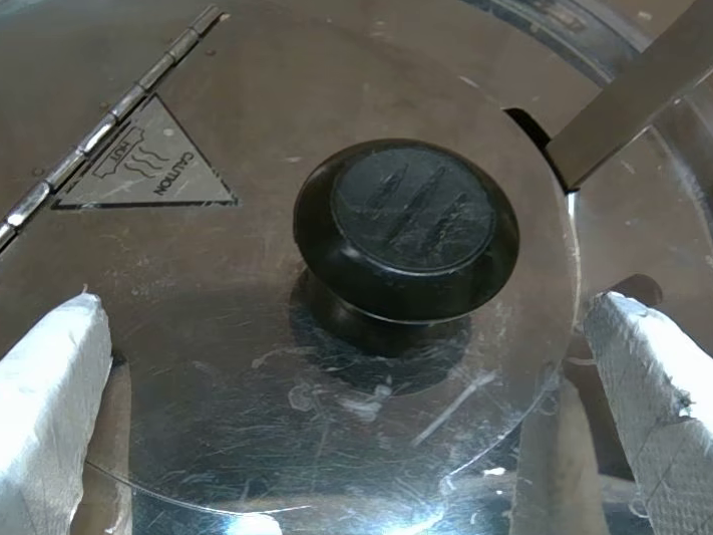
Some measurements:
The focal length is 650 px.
Q: Planning a pinch grasp on the black knob near 405,234: how wide is it in inches? Reply in plain English.
A: Just about 1.7 in.
